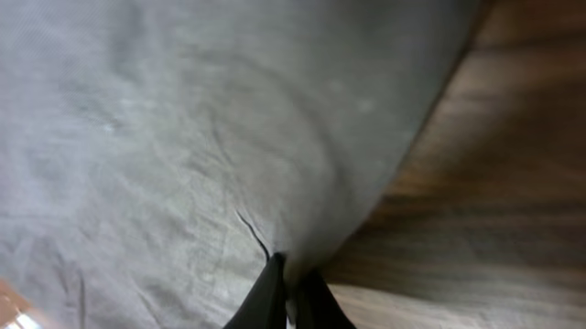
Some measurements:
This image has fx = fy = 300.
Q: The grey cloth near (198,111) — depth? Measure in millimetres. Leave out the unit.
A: 98
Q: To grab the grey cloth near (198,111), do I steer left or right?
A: left
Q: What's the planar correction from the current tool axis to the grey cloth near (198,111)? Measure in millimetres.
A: left: 31 and up: 46
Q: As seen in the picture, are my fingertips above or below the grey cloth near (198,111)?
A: below
